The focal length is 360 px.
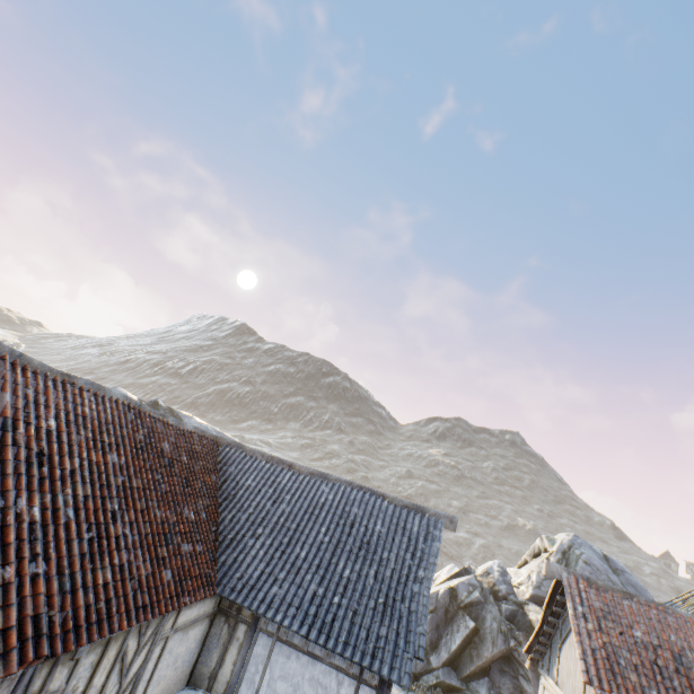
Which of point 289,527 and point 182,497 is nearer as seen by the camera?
point 182,497

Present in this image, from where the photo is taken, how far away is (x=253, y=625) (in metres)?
8.26

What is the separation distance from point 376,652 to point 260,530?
3.73m

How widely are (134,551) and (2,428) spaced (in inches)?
114

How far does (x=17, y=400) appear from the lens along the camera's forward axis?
5.51 metres

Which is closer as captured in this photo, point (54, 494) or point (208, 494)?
point (54, 494)

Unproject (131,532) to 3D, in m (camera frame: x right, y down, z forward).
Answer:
(-3.78, 3.28, 6.41)

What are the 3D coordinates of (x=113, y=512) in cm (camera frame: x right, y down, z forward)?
(-399, 286, 623)

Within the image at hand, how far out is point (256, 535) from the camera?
9.14 m

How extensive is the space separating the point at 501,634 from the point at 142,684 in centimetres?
1395

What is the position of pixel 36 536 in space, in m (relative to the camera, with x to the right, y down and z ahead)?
(-4.04, 2.49, 4.76)

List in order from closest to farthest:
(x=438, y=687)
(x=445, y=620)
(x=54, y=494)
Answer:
(x=54, y=494), (x=438, y=687), (x=445, y=620)

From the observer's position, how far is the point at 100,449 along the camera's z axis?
22.0ft

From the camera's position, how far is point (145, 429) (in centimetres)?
828

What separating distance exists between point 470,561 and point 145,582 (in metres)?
51.5

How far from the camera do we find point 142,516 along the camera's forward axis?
6.86m

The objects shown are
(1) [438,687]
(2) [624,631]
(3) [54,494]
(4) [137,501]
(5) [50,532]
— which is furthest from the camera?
(1) [438,687]

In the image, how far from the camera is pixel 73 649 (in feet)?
14.8

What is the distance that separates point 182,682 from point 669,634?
11095 mm

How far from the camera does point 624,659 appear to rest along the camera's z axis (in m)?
8.00

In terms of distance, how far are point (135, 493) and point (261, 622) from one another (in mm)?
4209

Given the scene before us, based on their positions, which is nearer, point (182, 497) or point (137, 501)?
point (137, 501)

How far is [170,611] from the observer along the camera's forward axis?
20.7ft
